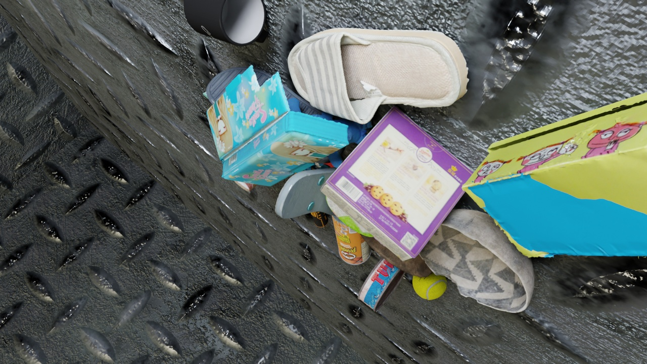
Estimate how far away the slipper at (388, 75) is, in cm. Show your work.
Edges: (289, 73), (468, 79)
Real size parallel to the image plane ≈ 21.5 cm
Apparent size = √((468 − 289)² + (79 − 73)²) = 179 px
Focal length ≈ 460 px
Depth = focal length × real size ÷ apparent size = 460 × 21.5 ÷ 179 = 55.3 cm
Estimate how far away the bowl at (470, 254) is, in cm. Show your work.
Edges: (439, 226), (531, 299)
Real size parallel to the image plane ≈ 16.6 cm
Apparent size = √((531 − 439)² + (299 − 226)²) = 117 px
Depth = focal length × real size ÷ apparent size = 460 × 16.6 ÷ 117 = 65.3 cm
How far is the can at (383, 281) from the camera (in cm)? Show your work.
Edges: (393, 265), (365, 303)
Real size parallel to the image plane ≈ 10.2 cm
Apparent size = √((393 − 365)² + (303 − 265)²) = 47 px
Depth = focal length × real size ÷ apparent size = 460 × 10.2 ÷ 47 = 99.8 cm
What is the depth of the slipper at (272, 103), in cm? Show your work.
Edges: (214, 143), (347, 126)
Real size parallel to the image plane ≈ 22.8 cm
Apparent size = √((347 − 214)² + (143 − 126)²) = 134 px
Depth = focal length × real size ÷ apparent size = 460 × 22.8 ÷ 134 = 78.3 cm
